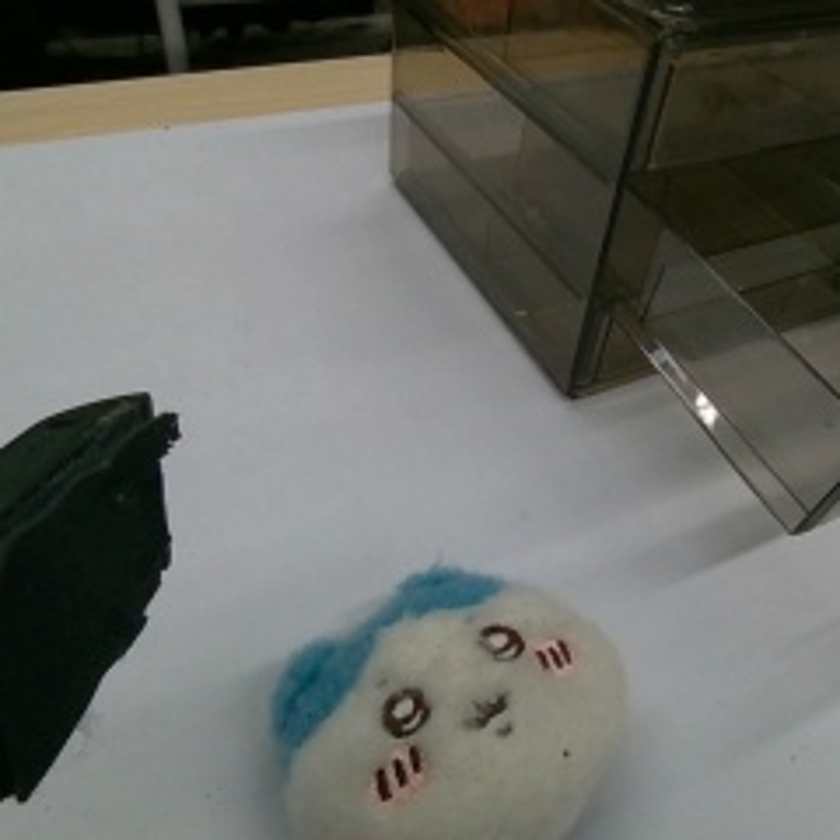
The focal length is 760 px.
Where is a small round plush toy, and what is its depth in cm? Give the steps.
Position in the image: (446, 708)
Opposite edges: (274, 703), (624, 703)
Size in pixels = 624 - 274 = 350 px
True size: about 6.3 cm
Distance = focal length * true size / size in pixels = 760 * 6.3 / 350 = 13.7 cm
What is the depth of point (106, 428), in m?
0.08
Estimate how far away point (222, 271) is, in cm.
25.2
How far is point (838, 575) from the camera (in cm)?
18.9
